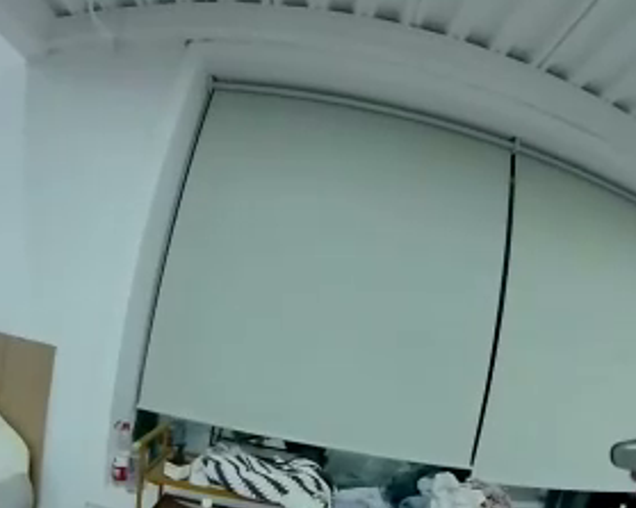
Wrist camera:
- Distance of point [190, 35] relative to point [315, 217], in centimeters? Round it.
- approx 127 centimeters
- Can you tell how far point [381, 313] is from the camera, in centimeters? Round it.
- Looks like 169 centimeters.
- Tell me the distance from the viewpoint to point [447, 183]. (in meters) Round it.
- The depth is 1.91 meters.
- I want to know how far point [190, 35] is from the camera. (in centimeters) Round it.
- That's 182 centimeters.
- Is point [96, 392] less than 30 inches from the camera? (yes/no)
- No.
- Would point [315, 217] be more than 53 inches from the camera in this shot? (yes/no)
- Yes.
